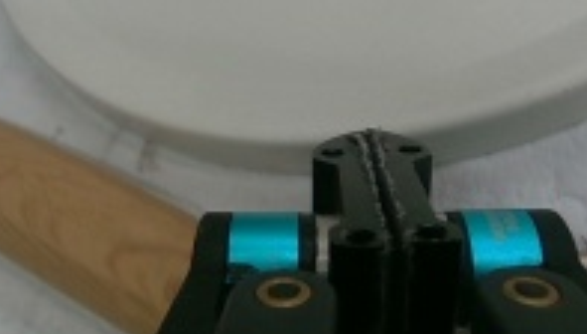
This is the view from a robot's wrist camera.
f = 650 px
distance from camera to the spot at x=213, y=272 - 3.1 in
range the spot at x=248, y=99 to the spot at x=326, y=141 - 0.8 in
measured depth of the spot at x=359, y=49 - 5.0 in
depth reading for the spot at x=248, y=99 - 4.8 in
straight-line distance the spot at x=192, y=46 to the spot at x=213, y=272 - 2.7 in
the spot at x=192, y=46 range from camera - 5.3 in
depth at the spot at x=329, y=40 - 5.1 in
